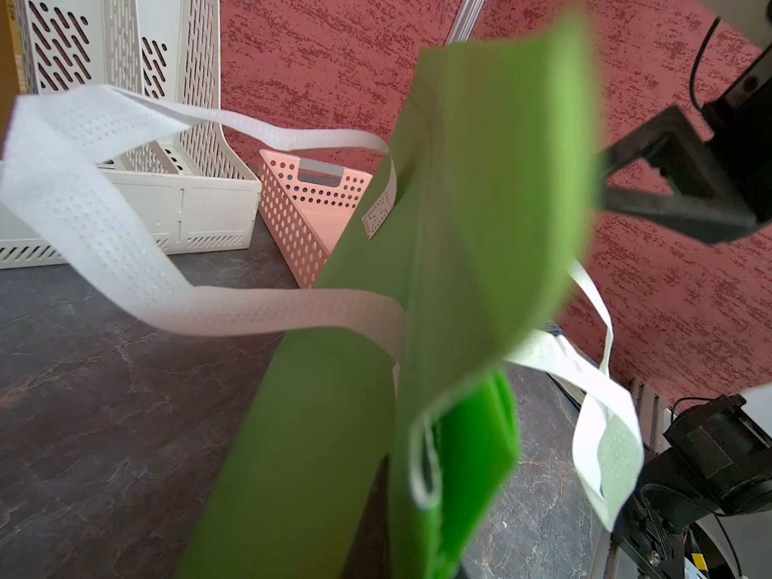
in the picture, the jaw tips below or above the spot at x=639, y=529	above
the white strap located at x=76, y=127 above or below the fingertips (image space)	above
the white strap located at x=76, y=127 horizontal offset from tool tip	10cm to the left
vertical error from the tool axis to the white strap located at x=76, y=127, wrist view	8cm up
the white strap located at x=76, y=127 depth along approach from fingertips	5cm
